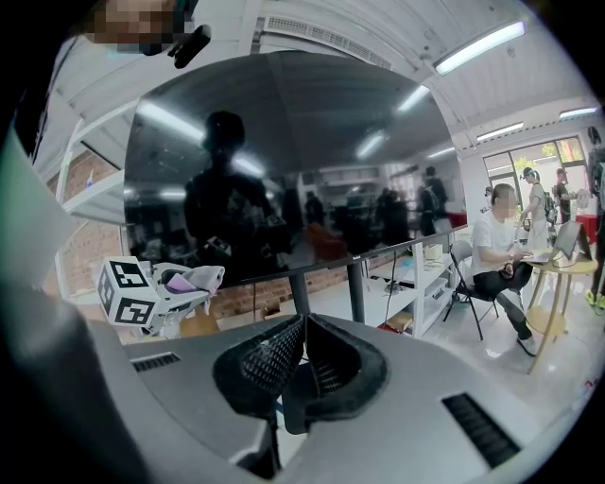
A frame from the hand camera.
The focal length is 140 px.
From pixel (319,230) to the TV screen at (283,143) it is 22.9 cm.
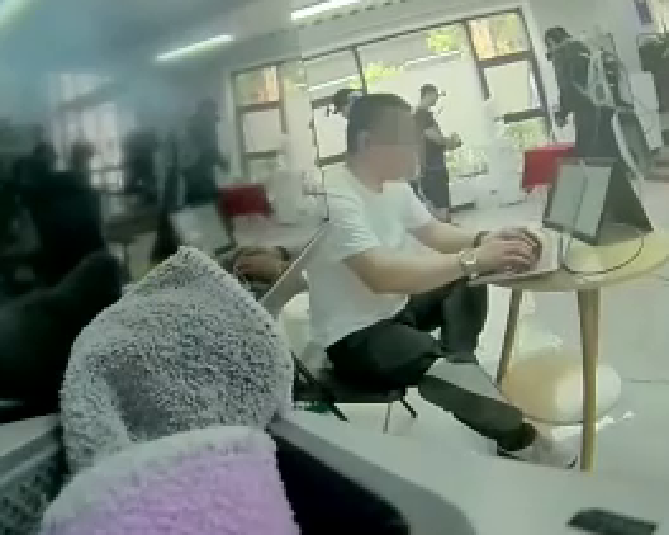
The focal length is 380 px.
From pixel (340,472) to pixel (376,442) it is 1.7 cm.
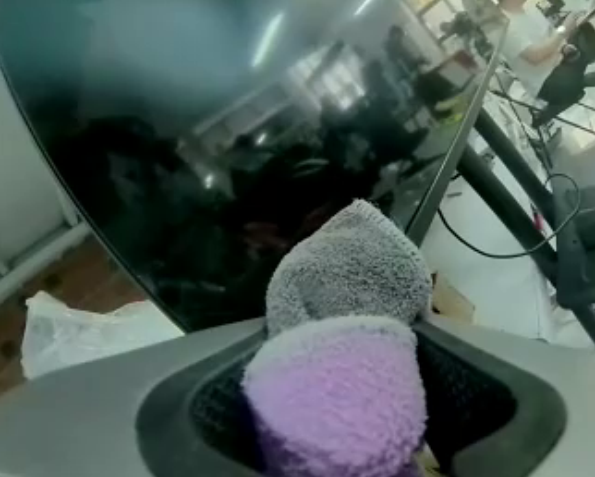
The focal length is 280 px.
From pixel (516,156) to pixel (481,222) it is 37.0 cm.
